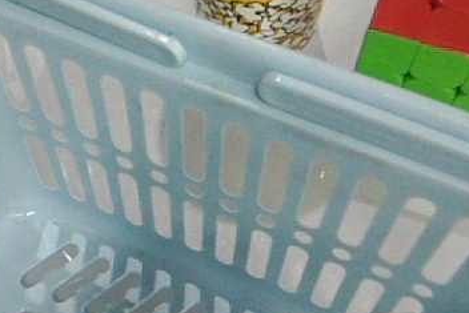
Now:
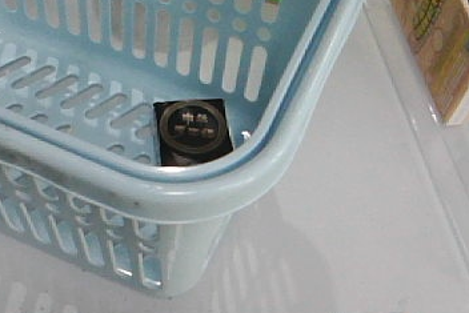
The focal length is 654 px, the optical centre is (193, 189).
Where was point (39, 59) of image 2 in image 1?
[89, 249]
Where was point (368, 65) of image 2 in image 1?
out of view
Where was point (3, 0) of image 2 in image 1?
[38, 176]
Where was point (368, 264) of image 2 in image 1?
out of view
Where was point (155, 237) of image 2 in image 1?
out of view
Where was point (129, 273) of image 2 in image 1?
out of view
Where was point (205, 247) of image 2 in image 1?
out of view
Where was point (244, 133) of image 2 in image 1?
out of view
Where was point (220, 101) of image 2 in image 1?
out of view
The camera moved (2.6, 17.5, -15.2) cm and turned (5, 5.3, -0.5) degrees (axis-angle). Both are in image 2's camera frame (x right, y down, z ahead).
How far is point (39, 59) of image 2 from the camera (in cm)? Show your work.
Same point in image 1: (89, 249)
Lens distortion: small
With the camera's turn undone = (89, 249) rotated by (-5, -5.3, 0.5) degrees = (23, 308)
Shift in y = 308 - 59 = 249 px
Pixels from centre = 308 - 189 = 119 px
Depth = (focal length × move down - pixels from centre × move ahead) / shift = (654 × 17.5 - 119 × (-15.2)) / 249 = (11445 - (-1808.8)) / 249 = 13253.8 / 249 = 53.2 cm
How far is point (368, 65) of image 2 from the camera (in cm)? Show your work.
Same point in image 1: out of view, so can't triangulate
Depth by eye ≈ 56.3 cm
